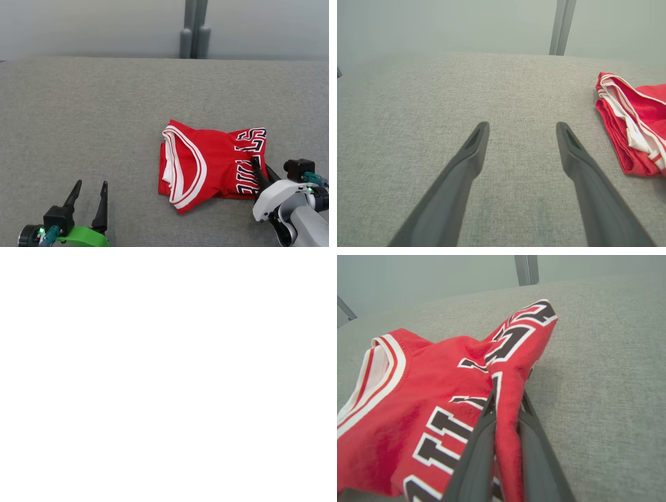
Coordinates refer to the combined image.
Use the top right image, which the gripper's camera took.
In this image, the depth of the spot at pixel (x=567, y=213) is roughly 14.3 centimetres.
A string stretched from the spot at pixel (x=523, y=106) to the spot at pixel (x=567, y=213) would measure 14.1 centimetres.
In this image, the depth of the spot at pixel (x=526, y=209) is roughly 14.7 centimetres.
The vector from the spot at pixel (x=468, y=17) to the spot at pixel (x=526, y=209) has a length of 69.8 centimetres.
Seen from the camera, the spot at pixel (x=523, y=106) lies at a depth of 23.6 centimetres.
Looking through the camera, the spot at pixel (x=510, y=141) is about 19.4 centimetres away.
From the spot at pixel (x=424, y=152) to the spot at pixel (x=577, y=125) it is 18.3 centimetres.
